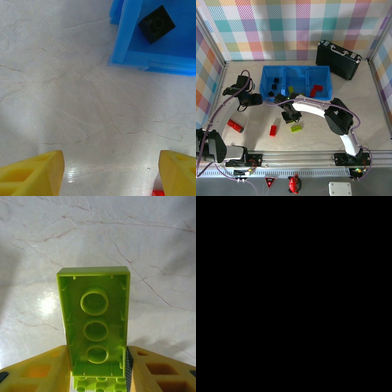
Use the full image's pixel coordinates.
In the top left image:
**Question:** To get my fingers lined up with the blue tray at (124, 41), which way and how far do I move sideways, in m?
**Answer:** 0.012 meters to the right

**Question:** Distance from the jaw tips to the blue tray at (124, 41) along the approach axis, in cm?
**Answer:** 7.7 centimeters

